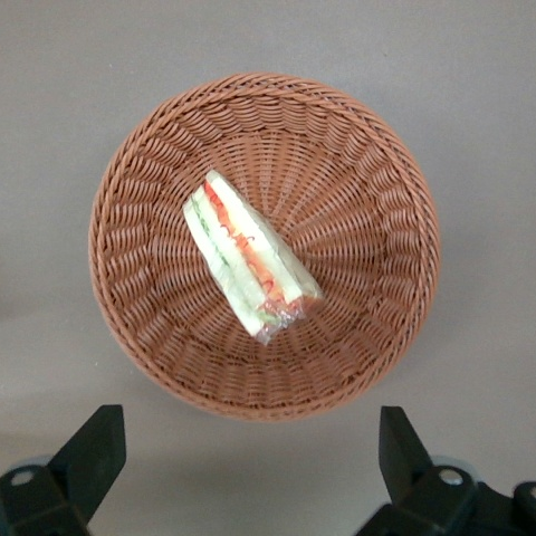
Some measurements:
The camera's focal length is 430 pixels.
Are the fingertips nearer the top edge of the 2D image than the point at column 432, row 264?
no
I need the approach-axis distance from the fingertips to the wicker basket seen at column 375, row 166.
221 millimetres
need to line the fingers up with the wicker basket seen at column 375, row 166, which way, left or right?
right
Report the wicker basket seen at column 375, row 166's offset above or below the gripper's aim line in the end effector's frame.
107 millimetres up
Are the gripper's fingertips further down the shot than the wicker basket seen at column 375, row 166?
yes
